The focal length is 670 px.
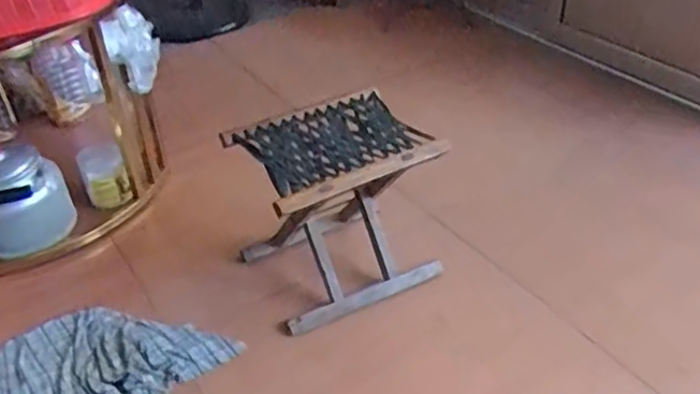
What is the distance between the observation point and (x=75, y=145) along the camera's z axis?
149.3 centimetres

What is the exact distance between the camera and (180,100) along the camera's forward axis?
1584mm

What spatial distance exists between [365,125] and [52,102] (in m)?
0.973

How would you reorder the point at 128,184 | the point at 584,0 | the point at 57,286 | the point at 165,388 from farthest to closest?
1. the point at 584,0
2. the point at 128,184
3. the point at 57,286
4. the point at 165,388

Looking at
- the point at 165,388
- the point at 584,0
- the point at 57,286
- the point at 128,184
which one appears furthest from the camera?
the point at 584,0

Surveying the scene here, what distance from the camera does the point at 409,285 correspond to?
4.048 feet

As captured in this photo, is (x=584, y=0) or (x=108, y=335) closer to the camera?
(x=108, y=335)

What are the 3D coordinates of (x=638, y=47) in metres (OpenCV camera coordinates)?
(0.788, -0.408, 1.850)

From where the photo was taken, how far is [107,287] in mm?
1300

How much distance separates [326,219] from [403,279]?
8.56 inches

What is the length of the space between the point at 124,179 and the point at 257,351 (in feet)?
1.795

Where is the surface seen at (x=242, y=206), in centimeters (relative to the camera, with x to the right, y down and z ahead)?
(-28.0, 2.5, 171.5)

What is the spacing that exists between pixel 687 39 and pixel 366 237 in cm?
102.4

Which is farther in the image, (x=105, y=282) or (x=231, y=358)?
(x=105, y=282)

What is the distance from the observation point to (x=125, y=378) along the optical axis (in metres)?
1.062

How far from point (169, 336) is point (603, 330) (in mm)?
770

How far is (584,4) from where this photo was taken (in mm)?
1938

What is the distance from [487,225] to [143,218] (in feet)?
2.419

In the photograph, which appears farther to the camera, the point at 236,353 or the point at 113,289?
the point at 113,289

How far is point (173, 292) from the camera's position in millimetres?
1294

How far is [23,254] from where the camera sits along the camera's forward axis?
1.322m

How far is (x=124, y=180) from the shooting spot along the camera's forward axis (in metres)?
1.449

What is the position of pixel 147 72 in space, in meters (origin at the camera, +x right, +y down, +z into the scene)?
(-0.413, -0.254, 1.353)
